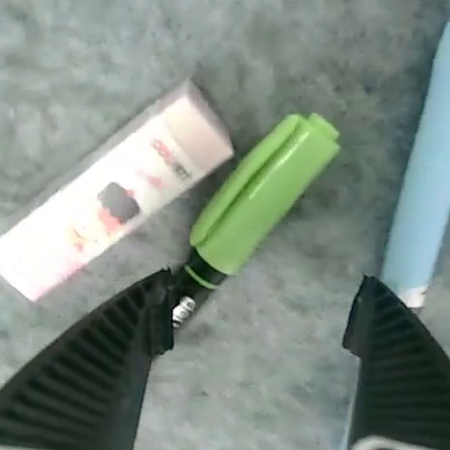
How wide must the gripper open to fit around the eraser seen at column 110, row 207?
Looks like 1.7 cm.

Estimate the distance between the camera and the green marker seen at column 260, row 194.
11.6 cm, roughly.

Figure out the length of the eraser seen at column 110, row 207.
Looks like 6.4 cm.

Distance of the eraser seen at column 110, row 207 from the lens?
It's about 11.7 cm away.

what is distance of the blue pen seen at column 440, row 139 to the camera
The blue pen seen at column 440, row 139 sits about 11.4 cm away.

